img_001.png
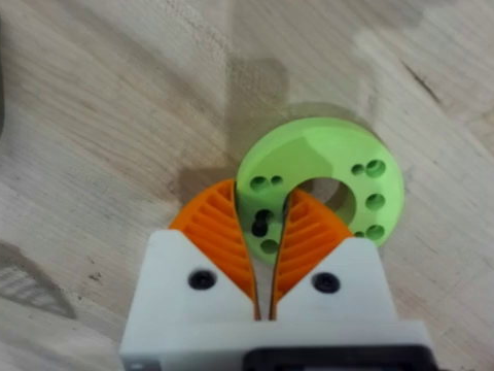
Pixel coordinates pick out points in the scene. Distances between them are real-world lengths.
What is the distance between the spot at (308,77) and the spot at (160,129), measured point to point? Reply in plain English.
7.9 cm
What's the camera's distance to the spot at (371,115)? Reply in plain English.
18.9 cm from the camera.
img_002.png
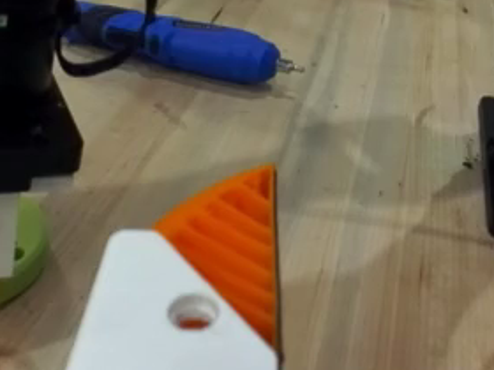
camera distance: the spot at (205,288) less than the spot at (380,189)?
Yes
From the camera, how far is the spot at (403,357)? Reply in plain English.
I'd estimate 34.9 cm.
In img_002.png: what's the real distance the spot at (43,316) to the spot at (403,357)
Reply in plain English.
Looks like 19.2 cm.
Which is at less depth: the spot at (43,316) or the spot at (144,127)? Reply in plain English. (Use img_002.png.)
The spot at (43,316) is the nearer one.
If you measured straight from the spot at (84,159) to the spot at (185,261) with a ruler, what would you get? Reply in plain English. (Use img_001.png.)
It's about 10.2 cm.
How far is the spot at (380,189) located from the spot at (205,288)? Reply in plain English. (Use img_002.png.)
Approximately 36.8 cm.
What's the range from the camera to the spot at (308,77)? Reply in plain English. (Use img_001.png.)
That's 18.0 cm.
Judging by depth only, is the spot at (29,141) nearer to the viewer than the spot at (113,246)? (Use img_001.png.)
Yes
